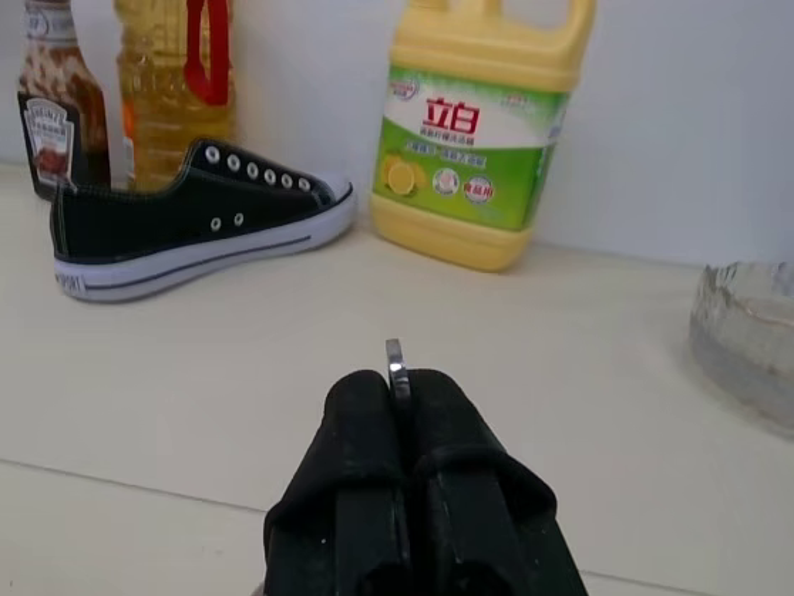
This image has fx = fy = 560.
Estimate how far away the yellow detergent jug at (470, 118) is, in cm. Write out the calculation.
Actual span ~ 13.5 cm
Edges: (386, 98), (557, 140)
Span in pixels = sqrt((557 - 386)**2 + (140 - 98)**2) = 176 px
Distance = focal length * actual span / span in pixels = 560 * 13.5 / 176 = 43.0 cm
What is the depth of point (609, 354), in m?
0.379
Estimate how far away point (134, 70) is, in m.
0.443
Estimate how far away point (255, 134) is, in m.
0.530
